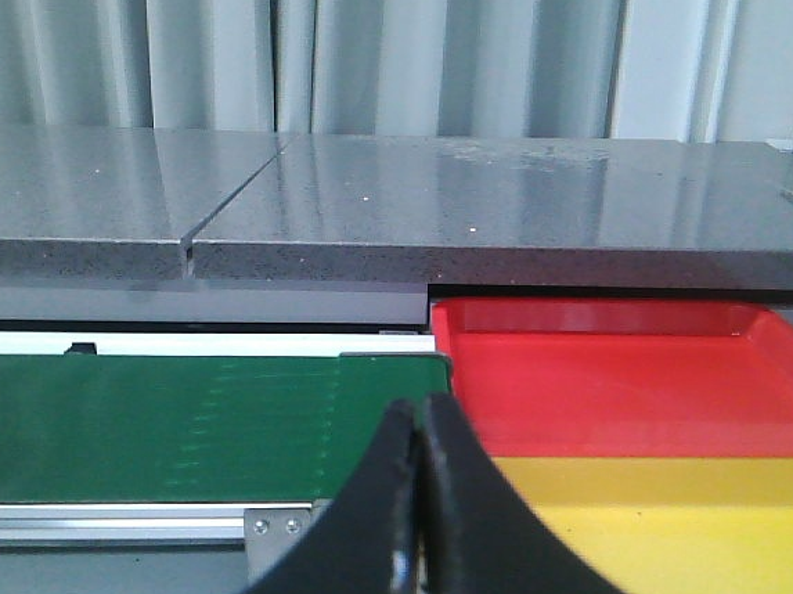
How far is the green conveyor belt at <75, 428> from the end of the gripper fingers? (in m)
0.343 meters
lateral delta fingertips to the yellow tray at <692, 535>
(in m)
0.160 meters to the right
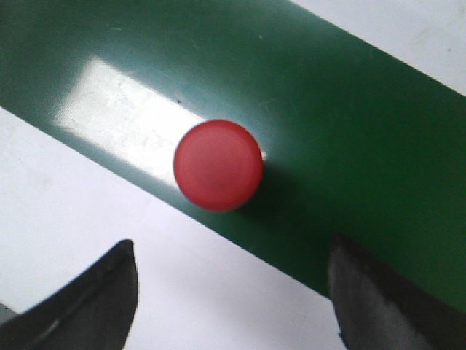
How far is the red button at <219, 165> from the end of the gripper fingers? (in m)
0.040 meters
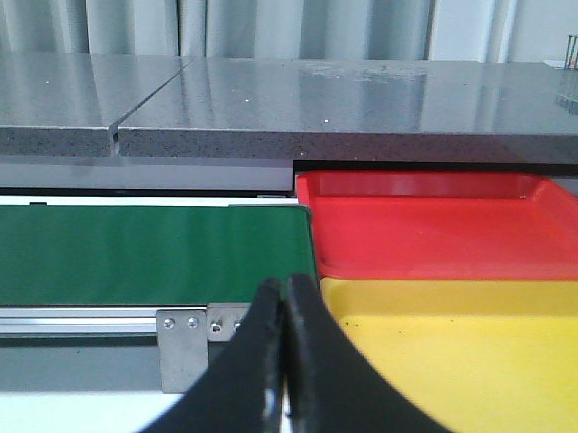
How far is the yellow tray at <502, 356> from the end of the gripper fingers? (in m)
0.326 meters
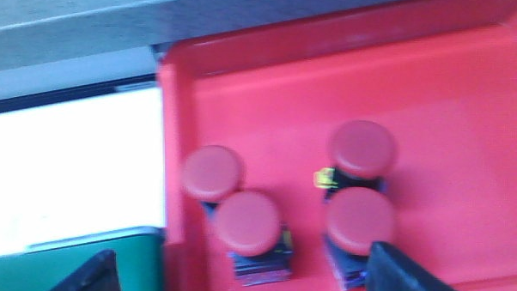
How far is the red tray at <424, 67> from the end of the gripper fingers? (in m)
0.315 meters
